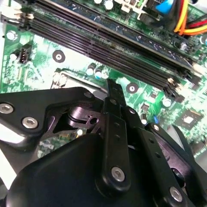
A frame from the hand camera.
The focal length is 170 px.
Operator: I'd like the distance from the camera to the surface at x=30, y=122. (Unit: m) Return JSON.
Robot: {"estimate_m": 0.070}
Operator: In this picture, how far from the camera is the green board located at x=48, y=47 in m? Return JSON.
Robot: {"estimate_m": 0.150}
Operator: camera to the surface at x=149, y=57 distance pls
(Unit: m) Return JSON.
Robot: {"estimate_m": 0.146}
